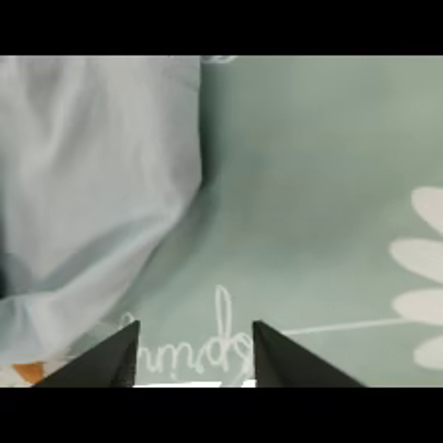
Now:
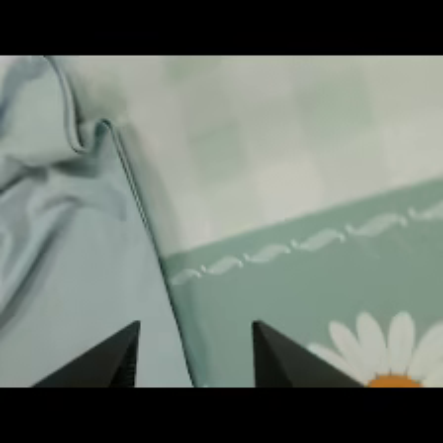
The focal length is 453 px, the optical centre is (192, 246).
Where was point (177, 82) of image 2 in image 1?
out of view
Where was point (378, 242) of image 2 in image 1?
out of view
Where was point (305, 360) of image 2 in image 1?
on the gripper
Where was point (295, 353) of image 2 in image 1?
on the gripper
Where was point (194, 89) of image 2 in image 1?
out of view
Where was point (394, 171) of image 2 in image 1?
out of view
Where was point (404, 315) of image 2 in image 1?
out of view
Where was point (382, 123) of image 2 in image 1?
out of view
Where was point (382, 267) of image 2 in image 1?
out of view
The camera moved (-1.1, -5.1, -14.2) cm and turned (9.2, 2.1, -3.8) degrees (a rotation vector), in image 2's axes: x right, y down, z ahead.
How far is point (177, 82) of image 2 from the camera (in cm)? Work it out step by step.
Same point in image 1: out of view, so can't triangulate
Depth: about 32.3 cm
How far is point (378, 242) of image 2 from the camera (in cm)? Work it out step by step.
Same point in image 1: out of view, so can't triangulate
Depth: about 27.4 cm
